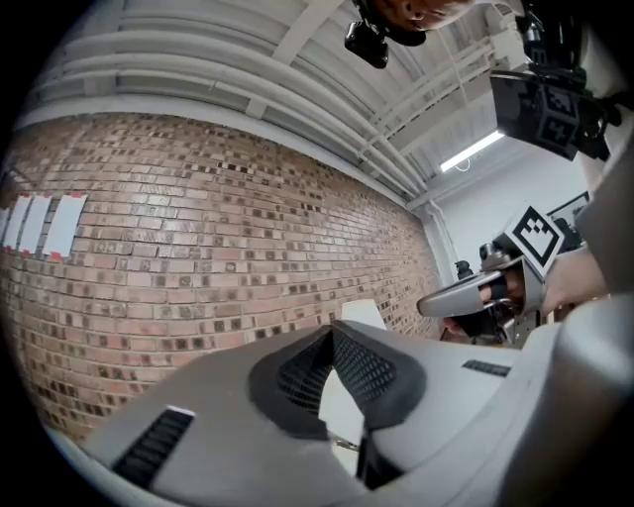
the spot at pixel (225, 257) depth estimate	57.8 centimeters
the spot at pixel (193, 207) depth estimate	53.9 centimeters
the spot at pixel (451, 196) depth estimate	232.9 centimeters
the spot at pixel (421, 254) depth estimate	220.8 centimeters
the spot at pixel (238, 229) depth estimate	65.2 centimeters
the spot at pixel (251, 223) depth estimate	70.1 centimeters
